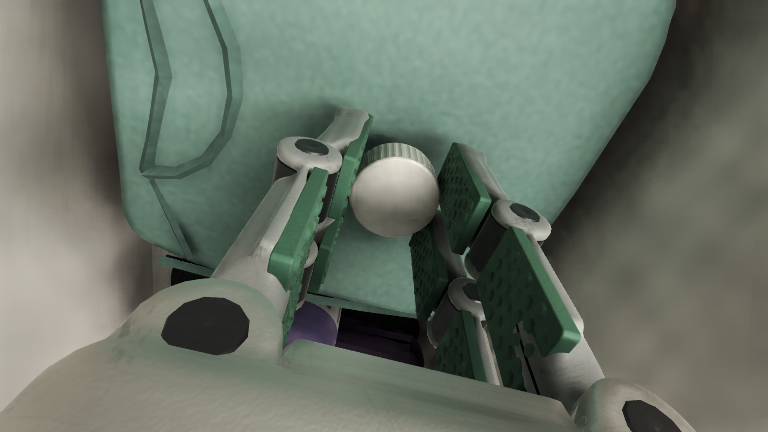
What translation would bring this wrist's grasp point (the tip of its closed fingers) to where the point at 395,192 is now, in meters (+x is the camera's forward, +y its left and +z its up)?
(-0.001, -0.001, 0.005)

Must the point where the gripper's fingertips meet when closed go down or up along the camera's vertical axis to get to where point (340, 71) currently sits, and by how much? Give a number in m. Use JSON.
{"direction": "up", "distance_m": 0.058}

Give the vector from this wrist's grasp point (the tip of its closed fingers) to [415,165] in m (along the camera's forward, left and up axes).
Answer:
(-0.006, -0.008, 0.014)

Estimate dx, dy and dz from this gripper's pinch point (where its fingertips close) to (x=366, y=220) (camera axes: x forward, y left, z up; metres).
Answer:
(0.005, 0.010, -0.005)

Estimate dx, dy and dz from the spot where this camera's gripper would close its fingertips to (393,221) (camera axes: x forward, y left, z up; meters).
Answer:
(0.005, -0.001, -0.006)

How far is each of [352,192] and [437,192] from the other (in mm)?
31

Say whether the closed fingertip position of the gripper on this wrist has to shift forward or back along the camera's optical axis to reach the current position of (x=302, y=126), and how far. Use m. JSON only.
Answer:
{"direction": "forward", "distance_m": 0.031}

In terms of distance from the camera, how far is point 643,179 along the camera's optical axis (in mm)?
166

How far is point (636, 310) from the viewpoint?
0.494ft

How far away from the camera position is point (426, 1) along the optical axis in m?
0.132

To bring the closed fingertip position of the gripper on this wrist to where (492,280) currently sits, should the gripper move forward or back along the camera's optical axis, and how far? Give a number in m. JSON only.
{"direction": "back", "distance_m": 0.043}

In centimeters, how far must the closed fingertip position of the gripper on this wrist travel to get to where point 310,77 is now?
6.9

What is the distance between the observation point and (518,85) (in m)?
0.145

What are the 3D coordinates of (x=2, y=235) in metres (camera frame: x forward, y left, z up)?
(0.158, 0.172, -0.009)

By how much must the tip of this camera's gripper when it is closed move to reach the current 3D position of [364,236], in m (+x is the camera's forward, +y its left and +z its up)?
(0.063, 0.014, -0.015)

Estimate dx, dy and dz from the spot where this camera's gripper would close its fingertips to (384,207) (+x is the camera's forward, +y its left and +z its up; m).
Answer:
(0.002, 0.003, 0.000)

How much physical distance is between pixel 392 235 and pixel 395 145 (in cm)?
3.5

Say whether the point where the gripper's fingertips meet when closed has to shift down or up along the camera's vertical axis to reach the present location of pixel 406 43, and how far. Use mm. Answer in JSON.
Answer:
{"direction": "up", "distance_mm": 66}

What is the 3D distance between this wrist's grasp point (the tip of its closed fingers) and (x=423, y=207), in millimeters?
12

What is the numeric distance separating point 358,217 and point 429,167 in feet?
0.107
